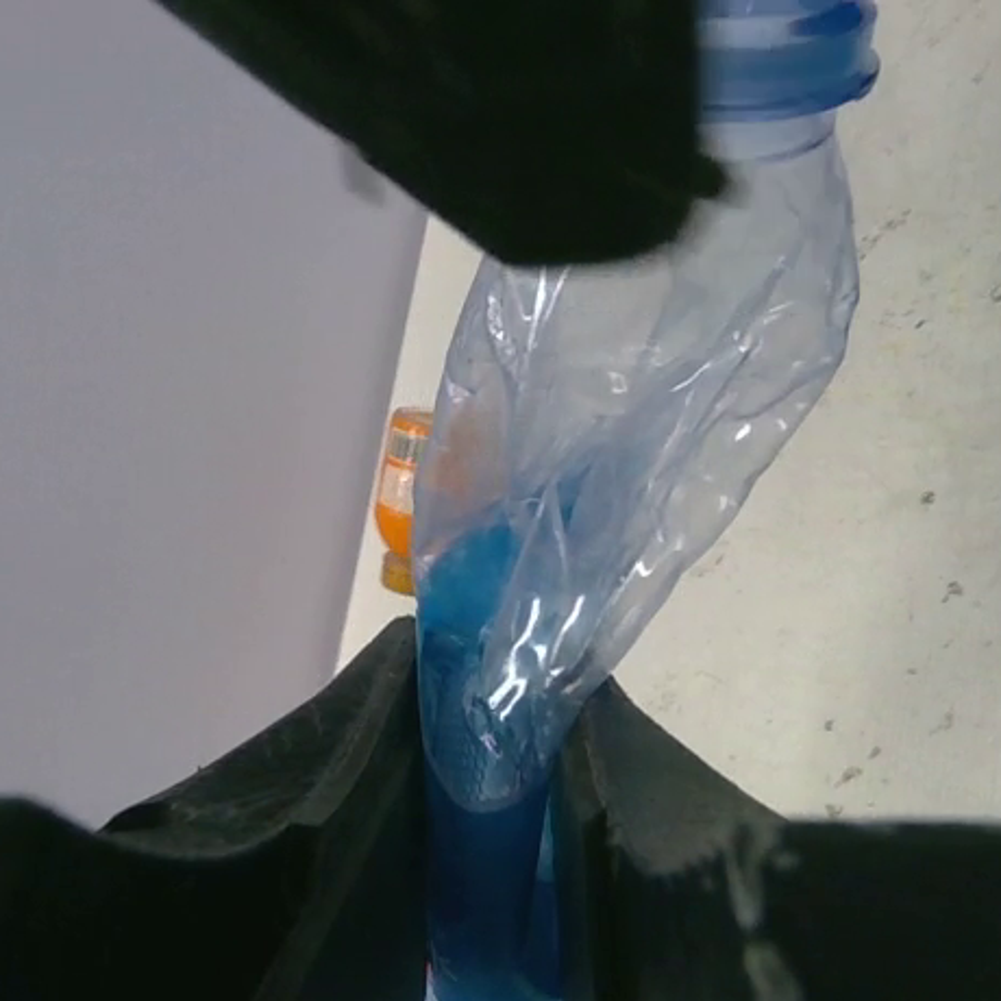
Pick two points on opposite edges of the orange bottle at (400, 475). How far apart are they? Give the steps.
Actual size ≈ 11.9 cm
Opposite edges: (389, 586), (408, 407)
Size in the image = √((408 - 389)² + (586 - 407)²) = 180 px
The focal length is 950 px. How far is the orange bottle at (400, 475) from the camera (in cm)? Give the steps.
Depth = focal length × actual size / size in the image = 950 × 11.9 / 180 = 62.8 cm
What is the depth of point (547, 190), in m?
0.054
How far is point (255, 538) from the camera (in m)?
0.725
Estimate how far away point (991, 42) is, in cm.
36.5
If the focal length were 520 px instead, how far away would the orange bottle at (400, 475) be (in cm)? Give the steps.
Depth = focal length × actual size / size in the image = 520 × 11.9 / 180 = 34.4 cm
